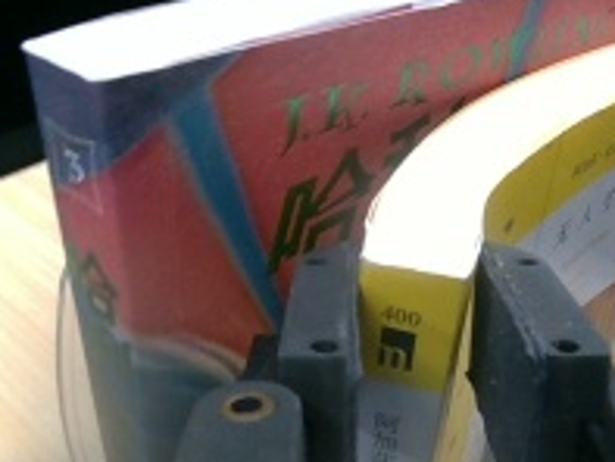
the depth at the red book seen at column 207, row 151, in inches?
Estimated at 3.8 inches.
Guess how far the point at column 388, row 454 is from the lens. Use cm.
The depth is 9.6 centimeters.
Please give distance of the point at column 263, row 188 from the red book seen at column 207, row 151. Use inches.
My estimate is 0.5 inches.
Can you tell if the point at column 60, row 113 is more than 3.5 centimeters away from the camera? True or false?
True.
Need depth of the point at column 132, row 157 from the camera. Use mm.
87 millimeters or so.
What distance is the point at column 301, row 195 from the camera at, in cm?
Depth: 10.7 centimeters.
